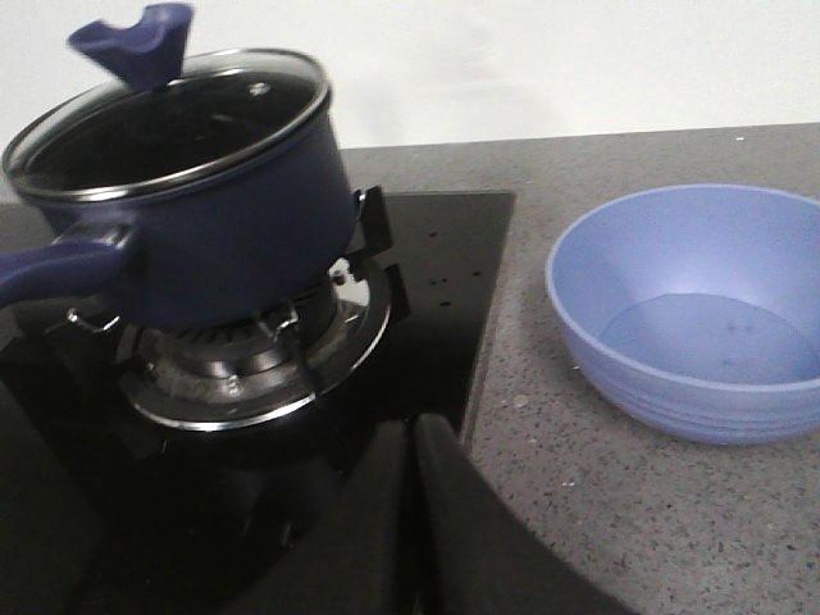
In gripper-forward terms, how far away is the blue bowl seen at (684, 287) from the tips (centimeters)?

23.3 centimeters forward.

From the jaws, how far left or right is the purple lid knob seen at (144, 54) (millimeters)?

124 millimeters left or so.

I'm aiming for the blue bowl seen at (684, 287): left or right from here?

Confirmed: right.

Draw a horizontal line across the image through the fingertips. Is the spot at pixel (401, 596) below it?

Yes.

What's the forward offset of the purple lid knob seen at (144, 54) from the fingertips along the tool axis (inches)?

The purple lid knob seen at (144, 54): 8.7 inches.

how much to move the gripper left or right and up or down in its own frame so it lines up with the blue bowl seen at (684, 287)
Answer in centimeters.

You'd move 15.5 centimeters right and 5.0 centimeters down.

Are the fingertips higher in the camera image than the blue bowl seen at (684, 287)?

No.

